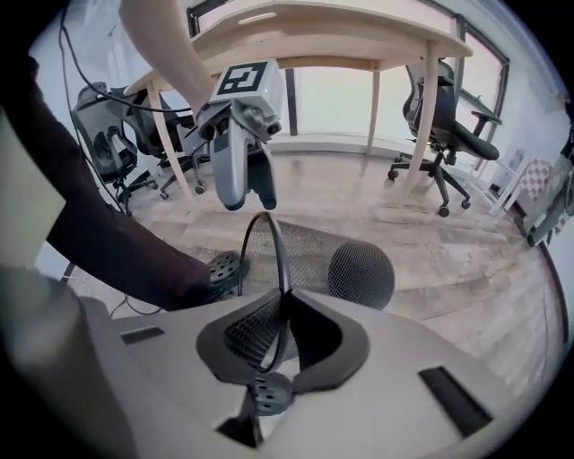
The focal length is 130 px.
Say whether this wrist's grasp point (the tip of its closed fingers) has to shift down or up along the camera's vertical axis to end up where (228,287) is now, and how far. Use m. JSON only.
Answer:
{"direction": "down", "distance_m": 0.136}

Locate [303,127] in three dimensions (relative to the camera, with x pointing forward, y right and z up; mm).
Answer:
(1227, 153, 1026)

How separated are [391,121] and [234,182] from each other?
67.84 inches

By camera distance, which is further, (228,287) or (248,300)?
(228,287)

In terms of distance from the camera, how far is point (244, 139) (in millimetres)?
135

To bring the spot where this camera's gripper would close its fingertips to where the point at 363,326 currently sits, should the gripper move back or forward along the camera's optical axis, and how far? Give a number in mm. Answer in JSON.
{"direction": "back", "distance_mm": 53}

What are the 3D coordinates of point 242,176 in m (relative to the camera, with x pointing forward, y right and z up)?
(0.130, -0.047, 0.051)

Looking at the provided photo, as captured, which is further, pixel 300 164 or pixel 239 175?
pixel 300 164

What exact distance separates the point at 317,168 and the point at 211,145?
843 millimetres

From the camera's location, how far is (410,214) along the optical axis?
540 millimetres

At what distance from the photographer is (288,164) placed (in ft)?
3.048

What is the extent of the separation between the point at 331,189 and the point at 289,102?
1.049m

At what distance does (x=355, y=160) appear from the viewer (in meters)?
0.923

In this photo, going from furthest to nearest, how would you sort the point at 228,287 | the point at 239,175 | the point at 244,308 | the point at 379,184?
the point at 379,184 → the point at 228,287 → the point at 239,175 → the point at 244,308

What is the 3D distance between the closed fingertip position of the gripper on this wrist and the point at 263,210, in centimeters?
55.3

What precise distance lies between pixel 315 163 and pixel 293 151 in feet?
1.051

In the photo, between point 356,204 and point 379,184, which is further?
point 379,184

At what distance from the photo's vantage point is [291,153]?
3.509ft

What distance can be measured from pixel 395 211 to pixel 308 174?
533mm

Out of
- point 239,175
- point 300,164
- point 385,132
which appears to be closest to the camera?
point 239,175

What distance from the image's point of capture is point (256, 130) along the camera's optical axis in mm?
153

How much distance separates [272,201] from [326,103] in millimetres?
1440

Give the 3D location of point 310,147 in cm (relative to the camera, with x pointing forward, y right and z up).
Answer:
(106.9, 18.8, 68.1)

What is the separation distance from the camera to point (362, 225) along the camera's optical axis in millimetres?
522

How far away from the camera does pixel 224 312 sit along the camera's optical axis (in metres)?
0.067

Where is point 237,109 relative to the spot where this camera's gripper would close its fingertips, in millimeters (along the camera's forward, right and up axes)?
(11, -50, 182)

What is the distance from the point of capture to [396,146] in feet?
3.263
